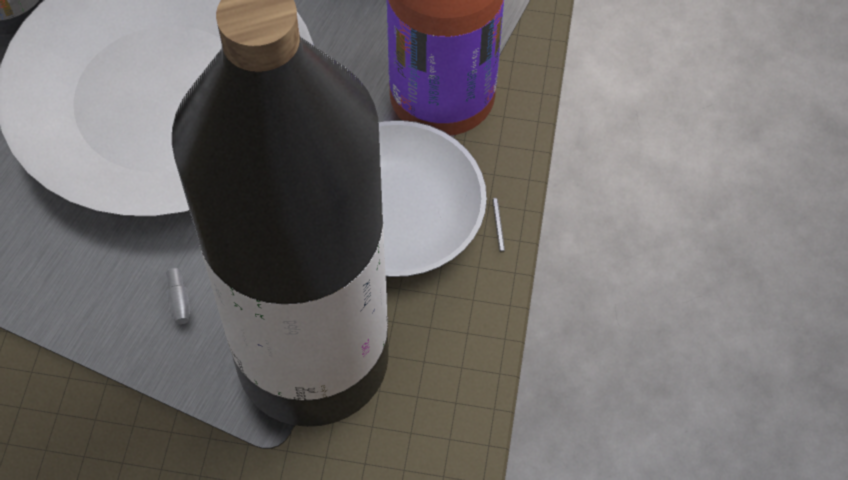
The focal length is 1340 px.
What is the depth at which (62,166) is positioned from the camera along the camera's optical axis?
813mm

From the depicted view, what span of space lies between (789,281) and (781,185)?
0.433ft

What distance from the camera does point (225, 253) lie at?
23.01 inches

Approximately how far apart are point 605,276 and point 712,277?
0.13 metres

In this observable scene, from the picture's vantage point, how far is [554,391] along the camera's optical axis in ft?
4.92

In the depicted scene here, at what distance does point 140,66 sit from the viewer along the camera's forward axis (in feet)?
2.83

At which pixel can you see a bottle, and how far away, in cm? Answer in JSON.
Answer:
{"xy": [288, 214], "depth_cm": 54.4}

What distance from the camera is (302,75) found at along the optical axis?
51.9cm

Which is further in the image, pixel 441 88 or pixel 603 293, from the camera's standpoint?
pixel 603 293

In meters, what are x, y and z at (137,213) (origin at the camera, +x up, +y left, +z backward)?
(0.016, 0.169, -0.786)

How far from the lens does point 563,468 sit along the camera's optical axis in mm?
1457

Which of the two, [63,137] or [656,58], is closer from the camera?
[63,137]

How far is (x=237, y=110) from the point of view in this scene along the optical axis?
0.52 meters

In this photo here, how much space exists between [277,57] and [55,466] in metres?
0.34

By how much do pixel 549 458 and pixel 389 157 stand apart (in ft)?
2.35

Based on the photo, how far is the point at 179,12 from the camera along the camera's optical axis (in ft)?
2.89

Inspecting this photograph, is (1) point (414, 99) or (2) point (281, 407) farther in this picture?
(1) point (414, 99)

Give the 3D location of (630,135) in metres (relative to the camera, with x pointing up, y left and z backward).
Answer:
(0.130, -0.258, -1.667)
